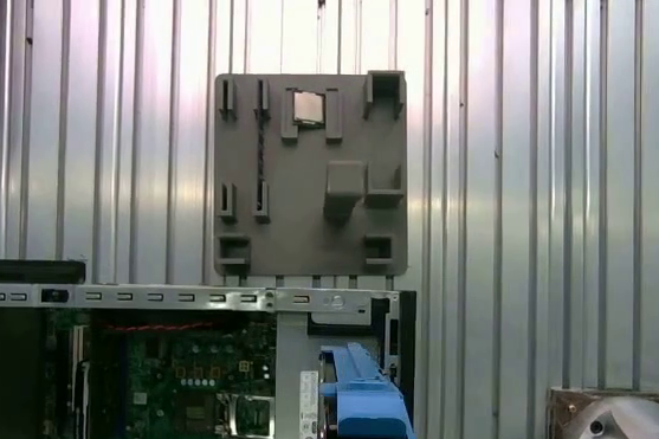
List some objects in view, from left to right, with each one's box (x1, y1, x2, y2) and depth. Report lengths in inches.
gray plastic fixture board: [213, 71, 407, 276], 19.9 in
silver metal chip: [293, 91, 324, 125], 19.6 in

